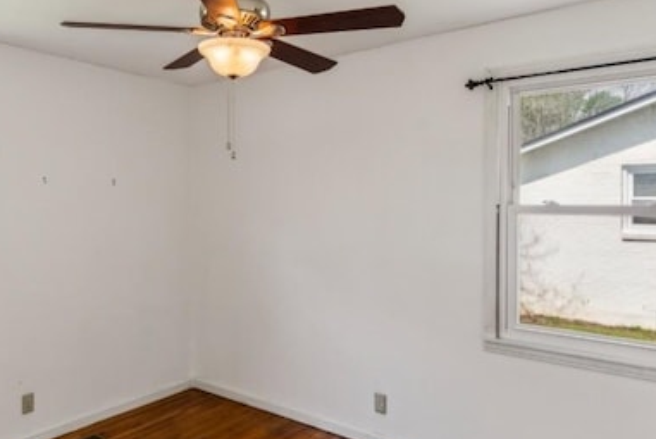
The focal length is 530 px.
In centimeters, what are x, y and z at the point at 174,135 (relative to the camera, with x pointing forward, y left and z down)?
(415, 126, -69)

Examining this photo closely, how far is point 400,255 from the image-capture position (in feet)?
11.0

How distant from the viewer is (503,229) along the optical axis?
3052 millimetres

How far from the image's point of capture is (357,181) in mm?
3497

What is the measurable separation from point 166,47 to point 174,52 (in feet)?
0.37

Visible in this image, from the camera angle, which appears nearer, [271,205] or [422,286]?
[422,286]

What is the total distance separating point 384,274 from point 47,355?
2.25m

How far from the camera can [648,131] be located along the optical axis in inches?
109

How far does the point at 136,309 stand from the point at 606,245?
306 centimetres

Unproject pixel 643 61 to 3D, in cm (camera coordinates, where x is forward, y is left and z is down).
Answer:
(267, -145, -75)

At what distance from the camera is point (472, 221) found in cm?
312

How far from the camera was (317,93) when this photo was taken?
3.63 meters

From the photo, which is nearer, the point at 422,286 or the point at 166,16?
the point at 166,16

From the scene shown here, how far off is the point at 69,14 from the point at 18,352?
207 cm

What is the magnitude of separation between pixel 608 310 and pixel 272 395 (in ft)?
7.39

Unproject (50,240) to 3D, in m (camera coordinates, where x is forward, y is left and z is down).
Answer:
(3.28, 1.83, 0.14)

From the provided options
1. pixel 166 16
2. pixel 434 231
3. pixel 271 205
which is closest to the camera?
pixel 166 16

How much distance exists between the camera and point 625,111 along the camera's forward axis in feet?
9.25

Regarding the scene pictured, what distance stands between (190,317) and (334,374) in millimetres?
1411

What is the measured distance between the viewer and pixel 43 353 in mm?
3266

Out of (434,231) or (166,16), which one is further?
(434,231)

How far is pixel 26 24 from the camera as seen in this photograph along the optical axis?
268 centimetres

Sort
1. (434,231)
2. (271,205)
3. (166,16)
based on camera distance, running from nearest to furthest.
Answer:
1. (166,16)
2. (434,231)
3. (271,205)
